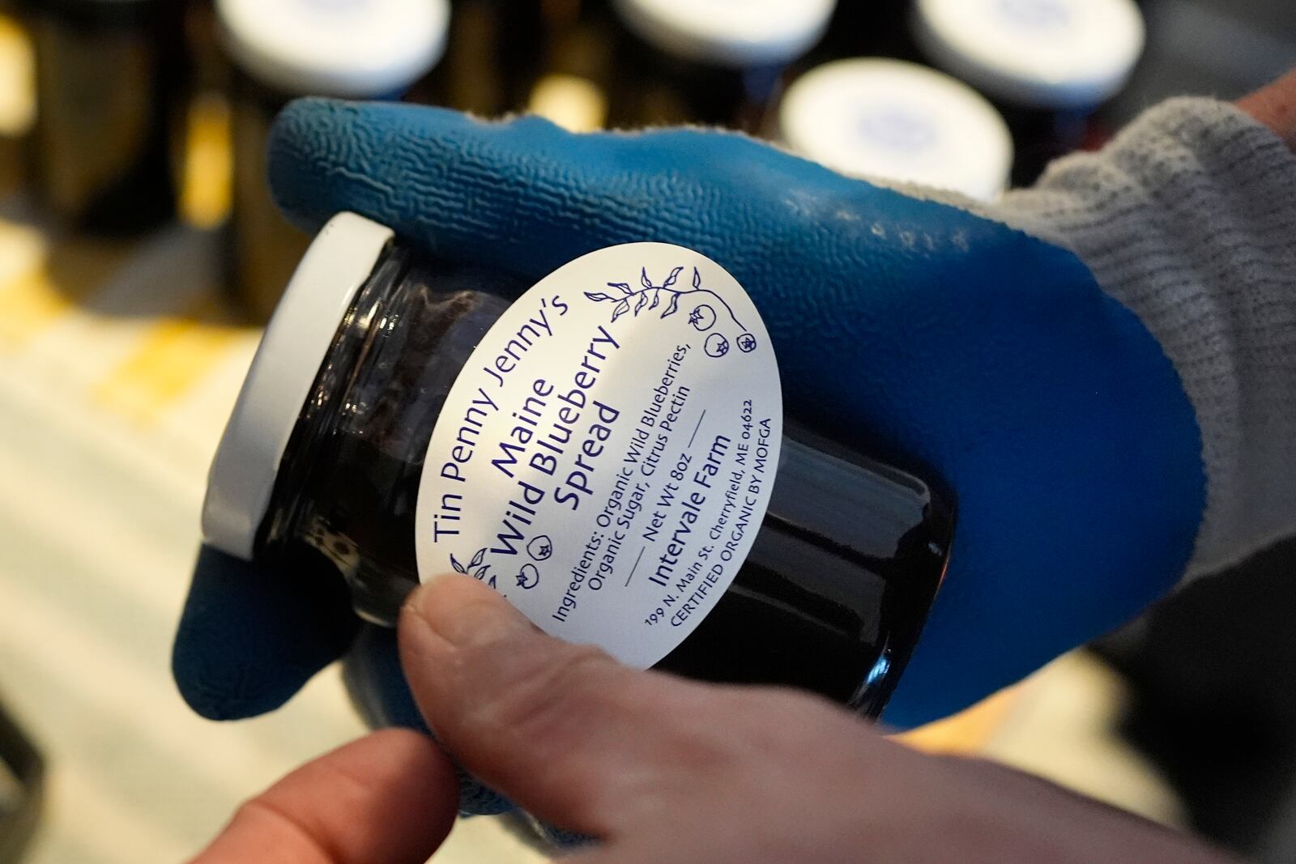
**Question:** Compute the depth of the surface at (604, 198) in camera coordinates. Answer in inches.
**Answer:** Approximately 12 in.

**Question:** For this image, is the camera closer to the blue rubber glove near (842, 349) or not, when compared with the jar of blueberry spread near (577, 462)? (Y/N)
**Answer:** N

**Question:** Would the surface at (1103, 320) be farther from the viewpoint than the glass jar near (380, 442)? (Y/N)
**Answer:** Y

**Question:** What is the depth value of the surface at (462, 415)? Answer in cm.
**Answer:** Somewhere near 26 cm.

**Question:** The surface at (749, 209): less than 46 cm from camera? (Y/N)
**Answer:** Y

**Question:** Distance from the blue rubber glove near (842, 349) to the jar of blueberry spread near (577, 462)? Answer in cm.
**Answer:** About 6 cm, straight-line.

